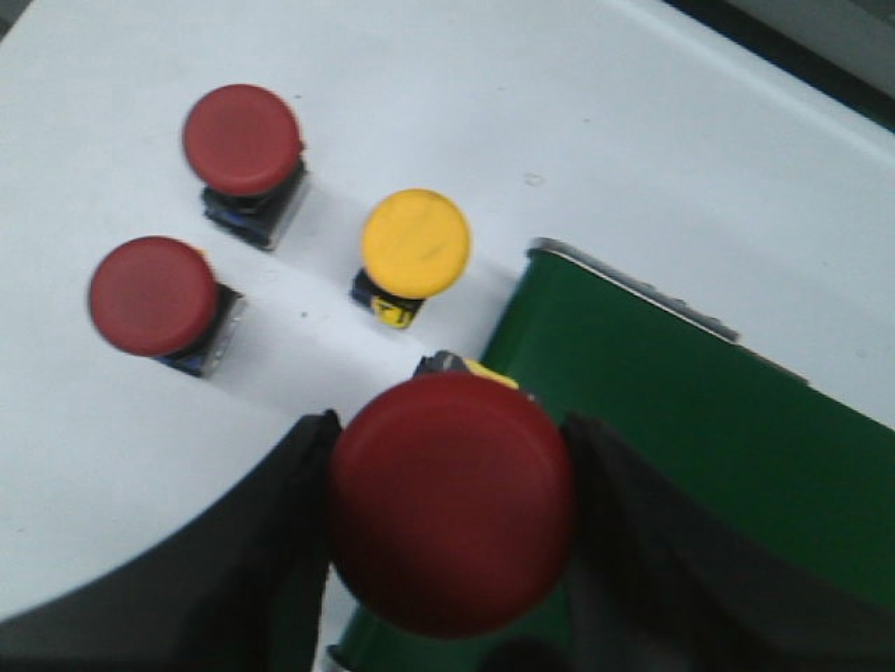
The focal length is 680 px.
[request] Is the claim 'the yellow button seen at (414, 245) is nearer the camera than the red button seen at (452, 496)' true?
[reply] No.
[request] Measuring distance in pixels from the image's bottom edge, which of the red button seen at (452, 496) or the yellow button seen at (414, 245) is closer?
[reply] The red button.
[request] For a person standing where the camera is and facing the same way, which hand, left or right, is farther from the red cap seen at (244, 146)?
[reply] Right.
[request] If the yellow button seen at (414, 245) and the red cap seen at (244, 146) swapped places, which one would move leftward in the picture, the yellow button seen at (414, 245) or the red cap seen at (244, 146)?
[reply] The yellow button.
[request] Assuming they are the same real size, which would fill less of this camera's frame, the yellow button seen at (414, 245) or the red button seen at (452, 496)?
[reply] The yellow button.
